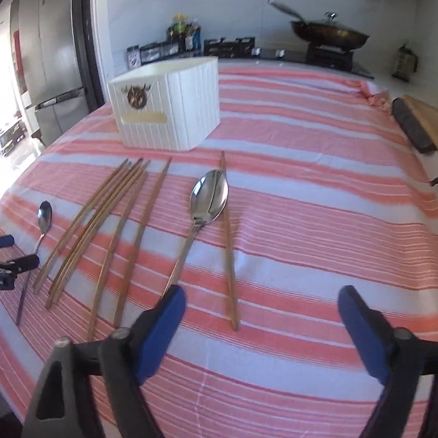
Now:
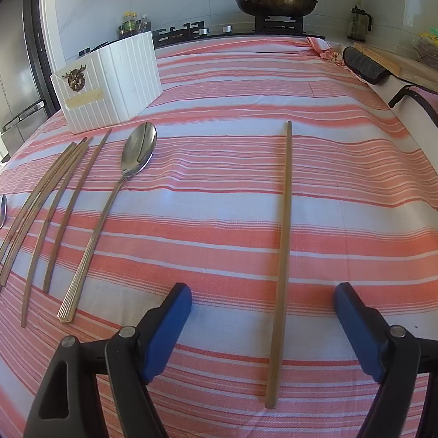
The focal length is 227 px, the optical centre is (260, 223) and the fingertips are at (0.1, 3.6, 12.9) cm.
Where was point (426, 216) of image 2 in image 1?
out of view
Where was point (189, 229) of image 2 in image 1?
[265, 295]
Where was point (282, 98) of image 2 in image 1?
[338, 160]
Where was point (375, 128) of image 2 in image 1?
[415, 208]
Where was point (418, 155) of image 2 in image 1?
out of view
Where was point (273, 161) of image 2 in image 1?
[331, 237]
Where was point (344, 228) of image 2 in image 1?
[380, 308]
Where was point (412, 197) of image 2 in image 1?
[432, 285]
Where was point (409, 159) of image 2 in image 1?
[437, 243]
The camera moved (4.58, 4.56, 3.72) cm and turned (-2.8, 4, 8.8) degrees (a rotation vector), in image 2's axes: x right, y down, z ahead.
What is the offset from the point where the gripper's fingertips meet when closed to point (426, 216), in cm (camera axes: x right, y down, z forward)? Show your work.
Same point in image 1: out of view, so can't triangulate
Estimated depth ≈ 13.5 cm
Right of the camera ≈ 12.3 cm
Down from the camera ≈ -0.5 cm
From the fingertips = (right, down, depth) - fingertips = (12.3, -0.5, 13.5) - (0.1, 3.6, 12.9) = (12.2, -4.1, 0.6) cm
Would the fingertips close on that exact spot? no
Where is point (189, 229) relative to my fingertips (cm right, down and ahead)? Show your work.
Same point in image 1: (265, 295)
Lens distortion: small
Corrected for the turn = (265, 295) rotated by (2.8, -4, -8.8) degrees = (259, 283)
Shift in x = 259 - 189 = 70 px
Pixels from centre = 259 - 260 = -1 px
Depth = (focal length · move right - pixels from centre · move ahead) / shift = (227 · 4.58 - (-1) · 3.72) / 70 = (1039.66 - (-3.72)) / 70 = 1043.38 / 70 = 14.9 cm
Right of the camera = (x - centre x) · depth / focal length = (189 - 260) · 14.9 / 227 = -4.7 cm
Down from the camera = (y - centre y) · depth / focal length = (229 - 223) · 14.9 / 227 = 0.4 cm
From the fingertips = (right, down, depth) - fingertips = (-4.7, 0.4, 14.9) - (0.1, 3.6, 12.9) = (-4.8, -3.2, 2.0) cm
Would the fingertips close on that exact spot? no
